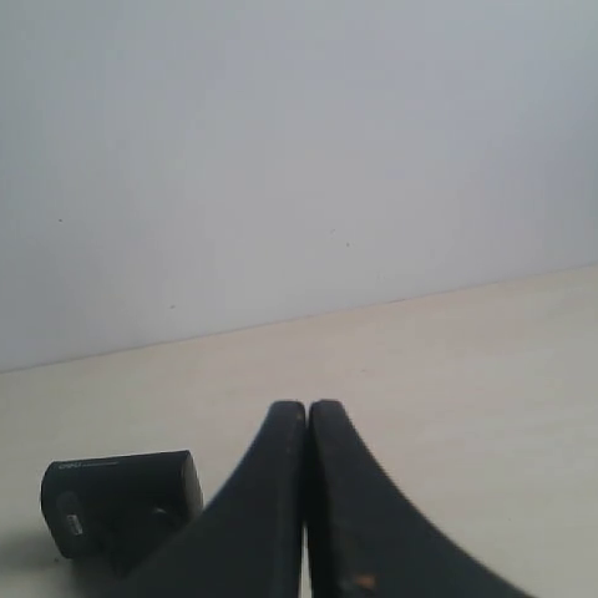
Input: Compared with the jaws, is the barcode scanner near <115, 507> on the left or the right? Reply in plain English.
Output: To line up with the barcode scanner near <115, 507>, the gripper must shift left.
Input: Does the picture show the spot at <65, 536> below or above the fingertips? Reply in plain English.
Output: In the picture, the spot at <65, 536> is below the fingertips.
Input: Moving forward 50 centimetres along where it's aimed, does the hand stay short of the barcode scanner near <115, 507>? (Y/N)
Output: N
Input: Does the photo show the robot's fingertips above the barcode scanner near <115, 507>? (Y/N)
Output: Y.
